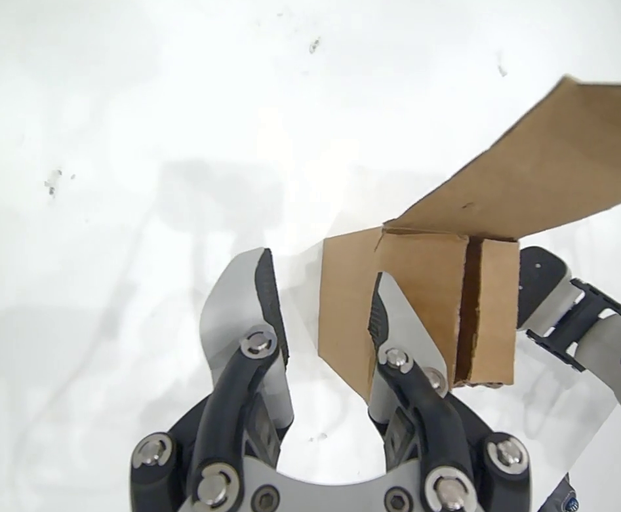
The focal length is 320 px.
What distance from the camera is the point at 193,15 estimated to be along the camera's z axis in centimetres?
19.5

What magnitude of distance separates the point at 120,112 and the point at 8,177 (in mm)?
68

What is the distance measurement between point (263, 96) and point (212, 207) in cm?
7.7

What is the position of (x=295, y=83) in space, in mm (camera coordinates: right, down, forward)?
(-10, -111, 210)

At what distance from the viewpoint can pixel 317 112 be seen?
214 millimetres

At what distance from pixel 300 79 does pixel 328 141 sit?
0.139ft

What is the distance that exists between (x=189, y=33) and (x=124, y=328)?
0.580ft

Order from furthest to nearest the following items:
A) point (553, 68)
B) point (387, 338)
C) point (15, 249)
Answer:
point (553, 68), point (15, 249), point (387, 338)

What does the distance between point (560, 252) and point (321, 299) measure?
236mm

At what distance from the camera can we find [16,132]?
169mm

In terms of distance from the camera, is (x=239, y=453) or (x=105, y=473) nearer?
(x=239, y=453)

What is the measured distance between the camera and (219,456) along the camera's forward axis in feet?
0.207

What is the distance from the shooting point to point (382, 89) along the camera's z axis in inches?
8.93

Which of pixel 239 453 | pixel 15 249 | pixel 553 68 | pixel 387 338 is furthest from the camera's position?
pixel 553 68

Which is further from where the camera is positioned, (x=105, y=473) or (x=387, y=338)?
(x=105, y=473)

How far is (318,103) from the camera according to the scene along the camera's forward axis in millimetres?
214

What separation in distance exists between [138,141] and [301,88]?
0.345ft

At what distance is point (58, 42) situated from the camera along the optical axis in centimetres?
17.6

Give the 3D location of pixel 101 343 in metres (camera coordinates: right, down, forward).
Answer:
(-0.118, 0.049, 0.176)

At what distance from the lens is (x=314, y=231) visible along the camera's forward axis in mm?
211

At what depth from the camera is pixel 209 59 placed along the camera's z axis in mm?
197

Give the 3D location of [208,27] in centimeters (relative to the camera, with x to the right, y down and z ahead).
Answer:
(-6.1, -13.7, 19.7)
